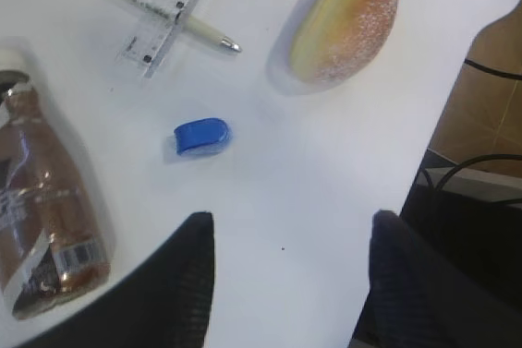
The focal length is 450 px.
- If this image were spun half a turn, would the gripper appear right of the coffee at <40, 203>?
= no
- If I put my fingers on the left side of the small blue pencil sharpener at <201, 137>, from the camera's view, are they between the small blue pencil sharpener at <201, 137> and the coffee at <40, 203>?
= yes
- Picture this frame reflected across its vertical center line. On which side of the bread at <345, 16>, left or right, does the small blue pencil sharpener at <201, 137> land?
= right
